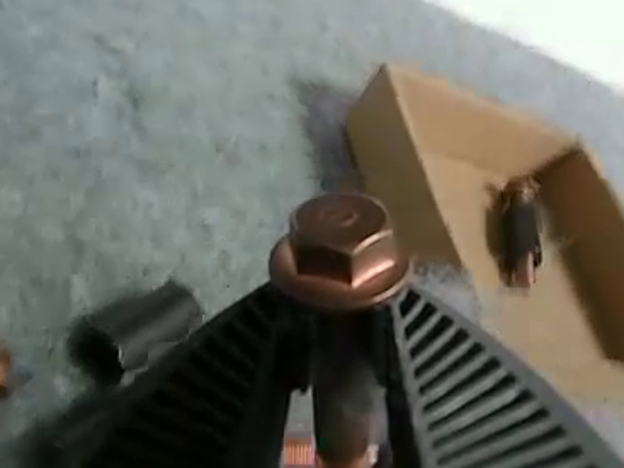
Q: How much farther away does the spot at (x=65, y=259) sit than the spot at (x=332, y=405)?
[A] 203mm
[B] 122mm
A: B
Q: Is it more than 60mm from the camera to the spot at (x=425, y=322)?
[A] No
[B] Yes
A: B
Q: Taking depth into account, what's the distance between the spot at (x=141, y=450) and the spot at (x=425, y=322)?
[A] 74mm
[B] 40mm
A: B
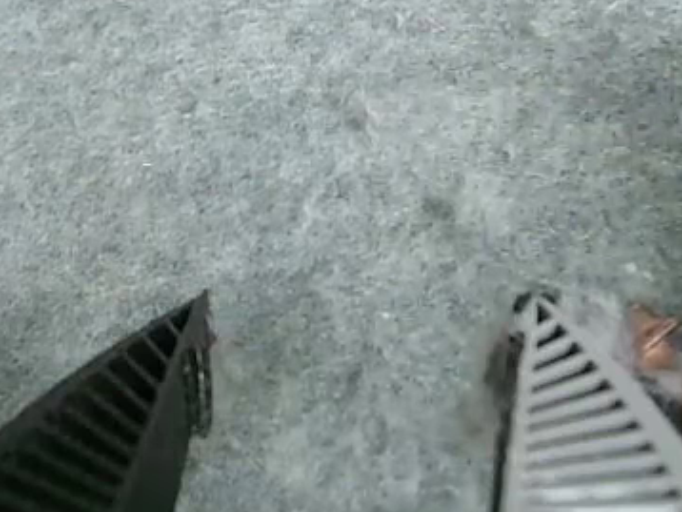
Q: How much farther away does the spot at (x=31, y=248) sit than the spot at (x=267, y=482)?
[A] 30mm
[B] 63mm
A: A
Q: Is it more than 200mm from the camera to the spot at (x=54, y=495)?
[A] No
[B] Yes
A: A
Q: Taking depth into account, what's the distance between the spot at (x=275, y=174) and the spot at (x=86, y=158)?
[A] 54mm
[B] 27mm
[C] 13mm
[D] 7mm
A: A
